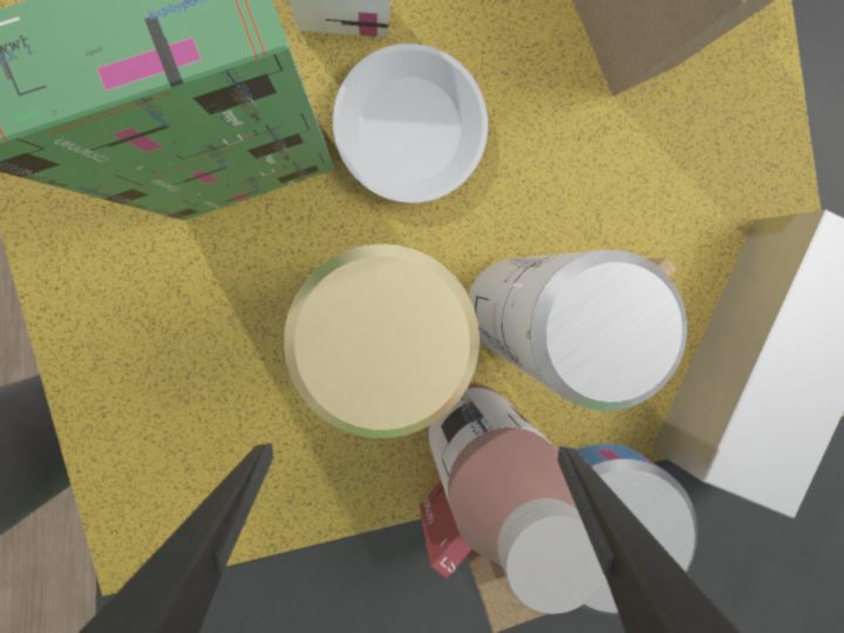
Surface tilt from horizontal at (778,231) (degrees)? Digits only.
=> 90
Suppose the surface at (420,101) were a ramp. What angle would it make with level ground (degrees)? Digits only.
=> 0
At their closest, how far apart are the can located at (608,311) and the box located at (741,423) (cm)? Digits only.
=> 8.2
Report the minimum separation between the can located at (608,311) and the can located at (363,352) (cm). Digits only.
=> 1.4
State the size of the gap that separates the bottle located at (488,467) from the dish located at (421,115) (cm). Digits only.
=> 10.1
